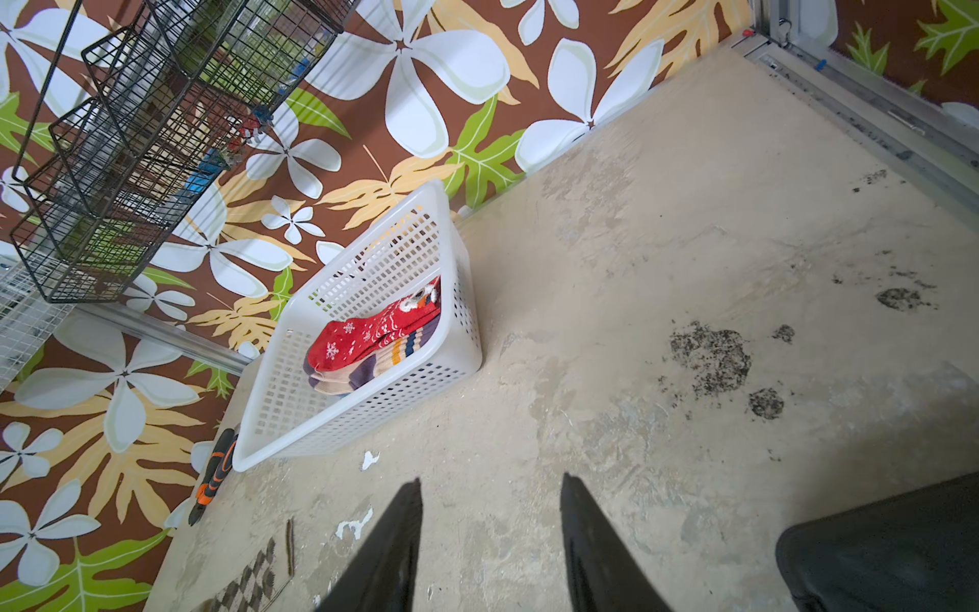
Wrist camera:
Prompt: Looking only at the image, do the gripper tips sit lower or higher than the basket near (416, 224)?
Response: lower

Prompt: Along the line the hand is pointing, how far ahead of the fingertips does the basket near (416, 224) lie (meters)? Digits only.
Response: 0.420

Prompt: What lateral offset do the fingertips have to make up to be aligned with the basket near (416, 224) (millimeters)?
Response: left by 104

